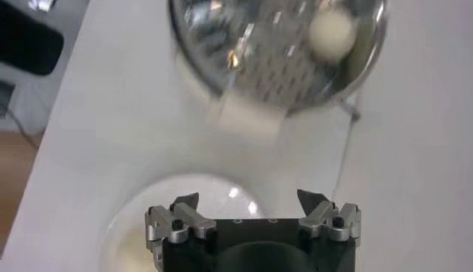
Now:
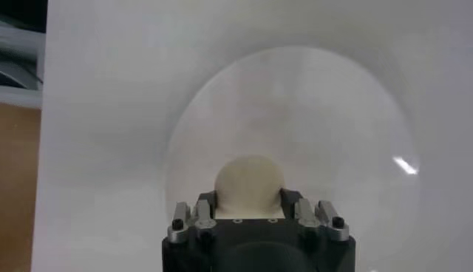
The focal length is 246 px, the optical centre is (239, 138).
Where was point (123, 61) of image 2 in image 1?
[86, 165]
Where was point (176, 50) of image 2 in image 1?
[123, 161]
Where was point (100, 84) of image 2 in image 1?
[66, 178]
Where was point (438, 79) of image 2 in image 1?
[296, 195]
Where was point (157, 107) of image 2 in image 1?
[102, 197]
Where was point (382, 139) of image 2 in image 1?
hidden
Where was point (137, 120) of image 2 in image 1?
[86, 204]
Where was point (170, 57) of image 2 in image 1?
[118, 165]
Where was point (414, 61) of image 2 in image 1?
[282, 182]
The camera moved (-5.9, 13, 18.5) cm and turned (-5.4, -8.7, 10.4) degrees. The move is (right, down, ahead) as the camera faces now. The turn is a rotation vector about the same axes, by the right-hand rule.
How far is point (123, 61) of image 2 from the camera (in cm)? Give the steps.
Match in image 1: (86, 165)
Lens distortion: small
Without the rotation = (86, 165) rotated by (5.4, 8.7, -10.4) degrees = (139, 162)
Shift in y = 162 − 61 = 101 px
Pixels from centre = 162 − 138 = 24 px
Depth = (focal length × move down − pixels from centre × move ahead) ÷ shift = (246 × 13 − 24 × 18.5) ÷ 101 = (3198 − 444) ÷ 101 = 2754 ÷ 101 = 27.3 cm
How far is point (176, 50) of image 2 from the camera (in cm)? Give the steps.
Match in image 1: (123, 161)
Lens distortion: small
Without the rotation = (123, 161) rotated by (5.4, 8.7, -10.4) degrees = (170, 153)
Shift in y = 153 − 50 = 103 px
Pixels from centre = 153 − 138 = 15 px
Depth = (focal length × move down − pixels from centre × move ahead) ÷ shift = (246 × 13 − 15 × 18.5) ÷ 103 = (3198 − 277.5) ÷ 103 = 2920.5 ÷ 103 = 28.4 cm
